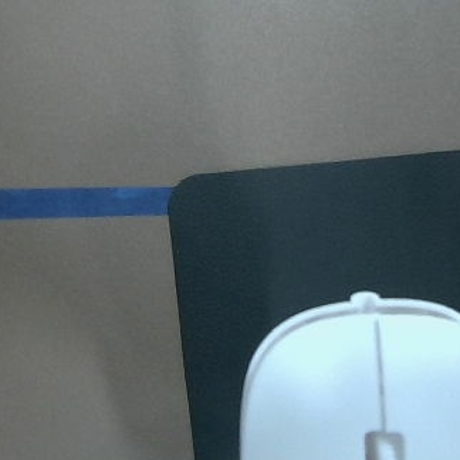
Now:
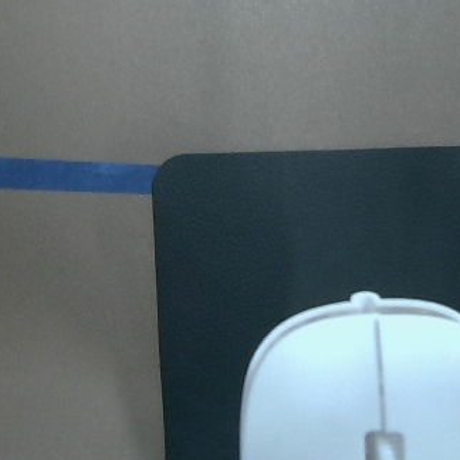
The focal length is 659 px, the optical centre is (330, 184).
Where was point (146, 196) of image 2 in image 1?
[163, 217]
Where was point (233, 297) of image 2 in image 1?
[251, 309]
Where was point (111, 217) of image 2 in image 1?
[131, 239]
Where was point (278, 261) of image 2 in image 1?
[293, 272]
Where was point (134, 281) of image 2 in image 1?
[156, 299]
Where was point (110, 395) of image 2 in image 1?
[139, 408]
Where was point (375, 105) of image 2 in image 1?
[379, 115]
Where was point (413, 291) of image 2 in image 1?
[423, 293]
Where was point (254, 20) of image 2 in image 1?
[258, 39]
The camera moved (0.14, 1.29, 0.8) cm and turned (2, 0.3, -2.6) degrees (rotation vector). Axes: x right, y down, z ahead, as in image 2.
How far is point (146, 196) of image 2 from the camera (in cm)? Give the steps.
Match in image 1: (163, 217)
Lens distortion: small
With the camera's turn undone = (163, 217) rotated by (-2, -0.3, 2.6) degrees = (157, 232)
Parallax in y = 232 - 196 = 36 px
Pixels from centre = 232 - 184 = 48 px
Depth = (focal length * move down - pixels from centre * move ahead) / parallax = (659 * 1.29 - 48 * 0.8) / 36 = (850.11 - 38.4) / 36 = 811.71 / 36 = 22.5 cm
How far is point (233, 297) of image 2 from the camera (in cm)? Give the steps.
Match in image 1: (251, 309)
Lens distortion: small
With the camera's turn undone = (251, 309) rotated by (-2, -0.3, 2.6) degrees = (241, 329)
Parallax in y = 329 - 297 = 32 px
Pixels from centre = 329 - 184 = 145 px
Depth = (focal length * move down - pixels from centre * move ahead) / parallax = (659 * 1.29 - 145 * 0.8) / 32 = (850.11 - 116) / 32 = 734.11 / 32 = 22.9 cm
